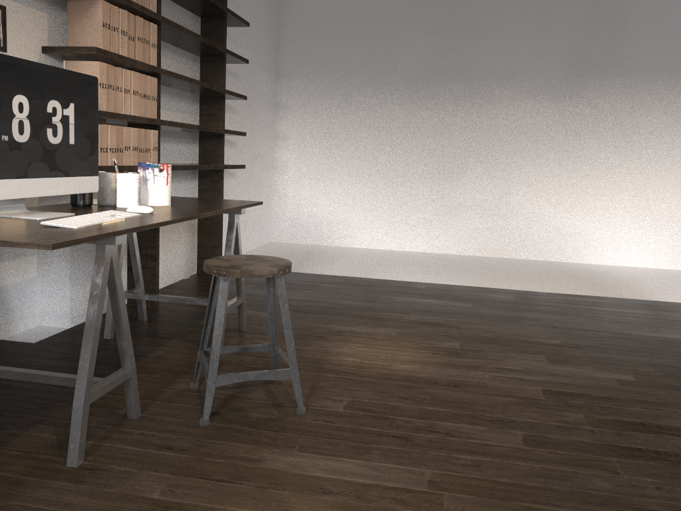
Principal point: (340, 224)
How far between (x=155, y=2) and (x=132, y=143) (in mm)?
776

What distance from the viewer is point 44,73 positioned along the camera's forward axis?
1.98 metres

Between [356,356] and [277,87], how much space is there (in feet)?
13.1

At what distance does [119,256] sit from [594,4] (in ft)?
15.8

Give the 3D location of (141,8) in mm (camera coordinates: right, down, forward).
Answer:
(-991, -1076, 2939)

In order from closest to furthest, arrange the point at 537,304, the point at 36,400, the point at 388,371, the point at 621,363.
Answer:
the point at 36,400, the point at 388,371, the point at 621,363, the point at 537,304

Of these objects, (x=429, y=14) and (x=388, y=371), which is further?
(x=429, y=14)

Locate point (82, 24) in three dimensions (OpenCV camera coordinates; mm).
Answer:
(-1171, -908, 2669)

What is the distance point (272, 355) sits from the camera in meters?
2.37

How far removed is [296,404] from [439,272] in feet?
9.59

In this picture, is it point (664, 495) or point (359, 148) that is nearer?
point (664, 495)

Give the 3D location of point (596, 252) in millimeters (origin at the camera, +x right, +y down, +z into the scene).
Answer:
(2463, 267, 5657)

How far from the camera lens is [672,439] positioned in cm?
200

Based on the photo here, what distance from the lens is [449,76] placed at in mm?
5748

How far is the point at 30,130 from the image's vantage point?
1.94 meters

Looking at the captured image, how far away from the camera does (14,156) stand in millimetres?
1876

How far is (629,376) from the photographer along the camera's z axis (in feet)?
8.54

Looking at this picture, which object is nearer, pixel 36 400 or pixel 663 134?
pixel 36 400

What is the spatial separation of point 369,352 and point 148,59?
187 cm

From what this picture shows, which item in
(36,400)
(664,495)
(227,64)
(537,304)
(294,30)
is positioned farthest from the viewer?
(294,30)

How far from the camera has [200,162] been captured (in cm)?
434

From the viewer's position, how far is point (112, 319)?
282 centimetres

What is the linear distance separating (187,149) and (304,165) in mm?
2085
